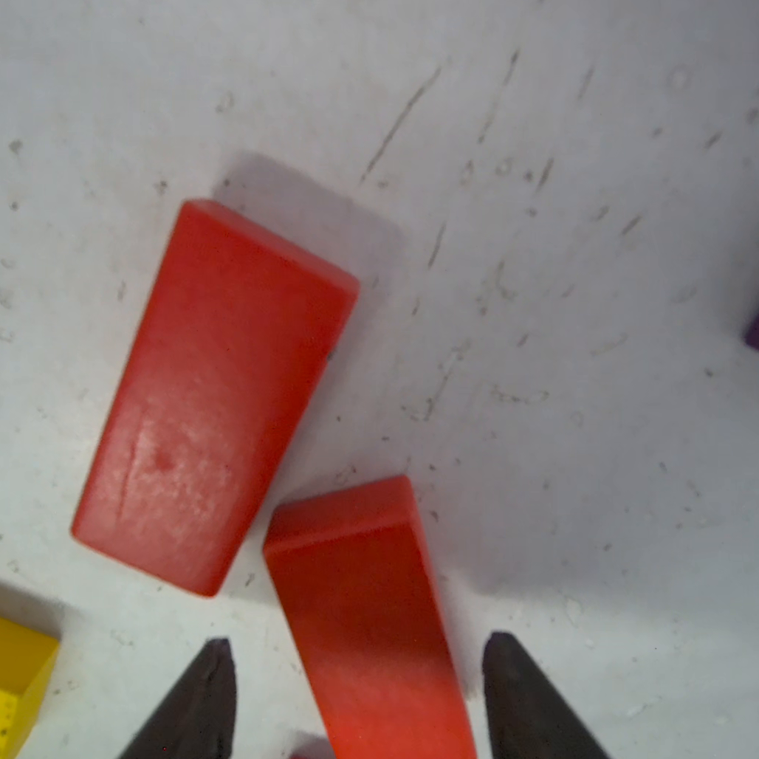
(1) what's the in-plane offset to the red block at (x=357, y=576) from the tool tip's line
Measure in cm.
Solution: left 0, then up 2
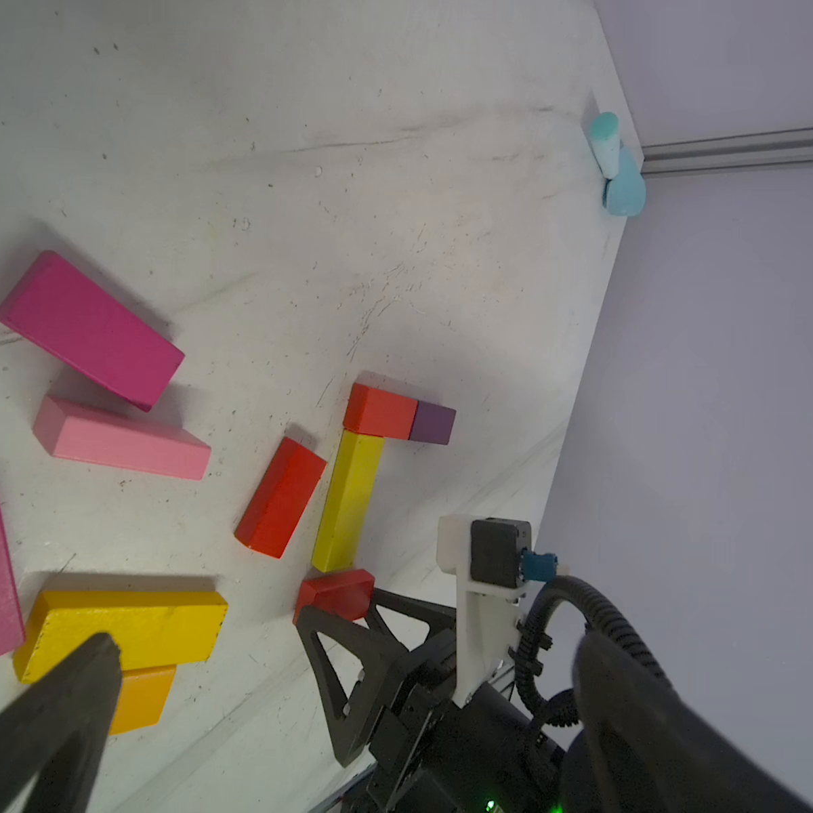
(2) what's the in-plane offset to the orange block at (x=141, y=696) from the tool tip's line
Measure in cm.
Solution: left 10, then down 13
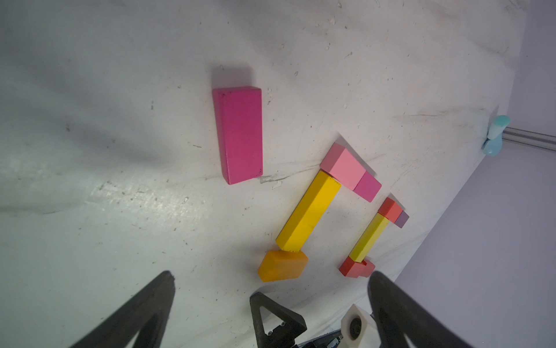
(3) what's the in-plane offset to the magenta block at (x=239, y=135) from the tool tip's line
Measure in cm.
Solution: left 2, then up 5
